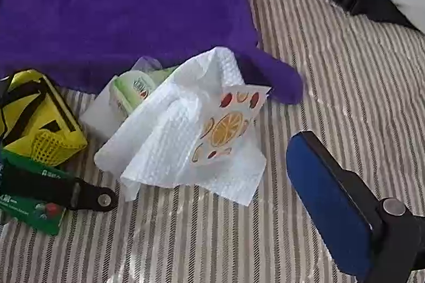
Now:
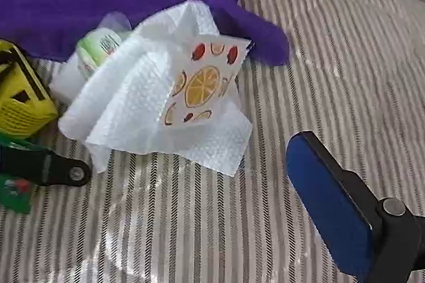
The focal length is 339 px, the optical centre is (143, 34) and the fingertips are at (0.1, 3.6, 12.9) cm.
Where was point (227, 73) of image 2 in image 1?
[248, 115]
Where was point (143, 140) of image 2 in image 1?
[173, 176]
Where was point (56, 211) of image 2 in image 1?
[84, 233]
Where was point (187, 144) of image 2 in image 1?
[208, 177]
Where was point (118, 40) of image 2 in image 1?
[151, 84]
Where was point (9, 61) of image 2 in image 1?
[39, 91]
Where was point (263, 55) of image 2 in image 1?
[279, 95]
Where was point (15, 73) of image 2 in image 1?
[46, 103]
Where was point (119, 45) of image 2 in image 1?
[153, 89]
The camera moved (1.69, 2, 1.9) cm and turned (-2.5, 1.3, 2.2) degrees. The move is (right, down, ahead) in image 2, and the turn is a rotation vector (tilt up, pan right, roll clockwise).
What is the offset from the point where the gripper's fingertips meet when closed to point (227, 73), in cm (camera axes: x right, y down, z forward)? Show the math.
Same point in image 1: (248, 115)
Lens distortion: too large to triangulate
Depth ≈ 20.8 cm
Right of the camera ≈ 5.3 cm
Down from the camera ≈ 2.5 cm
From the fingertips = (right, down, depth) − fingertips = (5.3, 2.5, 20.8) − (0.1, 3.6, 12.9) = (5.2, -1.1, 7.9) cm
Is that point where the fingertips would close? no
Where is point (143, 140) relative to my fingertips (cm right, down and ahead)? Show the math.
Same point in image 1: (173, 176)
Lens distortion: large, but it has little effect on this depth
With the camera's turn undone = (173, 176) rotated by (2.5, -1.3, -2.2) degrees = (170, 158)
Shift in x = 170 − 143 = 27 px
Pixels from centre = 170 − 143 = 27 px
Depth = (focal length × move right − pixels from centre × move ahead) ÷ shift = (339 × 1.69 − 27 × 1.9) ÷ 27 = (572.91 − 51.3) ÷ 27 = 521.61 ÷ 27 = 19.3 cm
Right of the camera ≈ 0.0 cm
Down from the camera ≈ 6.3 cm
From the fingertips = (right, down, depth) − fingertips = (0.0, 6.3, 19.3) − (0.1, 3.6, 12.9) = (-0.1, 2.7, 6.4) cm
Is that point where the fingertips would close? no
